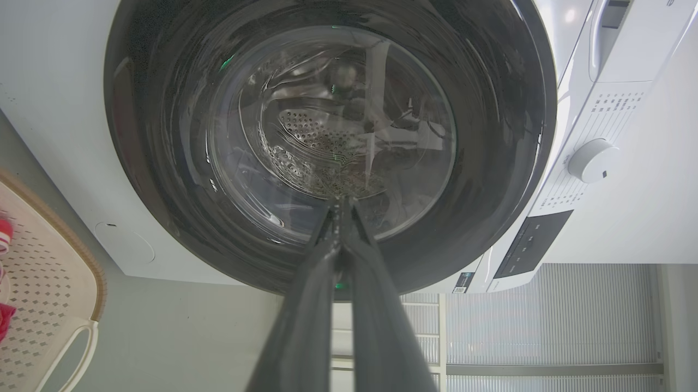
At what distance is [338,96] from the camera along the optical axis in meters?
0.350

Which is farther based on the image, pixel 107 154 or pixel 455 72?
pixel 107 154

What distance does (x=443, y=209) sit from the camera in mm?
363

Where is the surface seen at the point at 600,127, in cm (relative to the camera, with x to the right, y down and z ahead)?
(31.9, -7.6, 32.5)

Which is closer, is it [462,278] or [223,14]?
[223,14]

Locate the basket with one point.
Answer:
(48, 272)

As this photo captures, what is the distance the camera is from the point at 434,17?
236 millimetres

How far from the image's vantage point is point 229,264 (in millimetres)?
427

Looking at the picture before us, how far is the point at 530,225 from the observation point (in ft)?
1.378

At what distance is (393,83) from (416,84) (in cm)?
2.8

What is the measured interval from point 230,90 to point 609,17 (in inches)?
16.49

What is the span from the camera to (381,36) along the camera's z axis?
26.5 cm

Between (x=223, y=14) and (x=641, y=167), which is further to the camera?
(x=641, y=167)

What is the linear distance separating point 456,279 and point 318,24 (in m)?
0.450

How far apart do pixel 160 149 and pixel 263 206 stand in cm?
15.8

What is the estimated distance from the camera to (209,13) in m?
0.250

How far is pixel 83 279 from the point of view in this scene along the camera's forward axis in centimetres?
37.4

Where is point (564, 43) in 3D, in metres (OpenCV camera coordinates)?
(0.222, -0.148, 0.264)
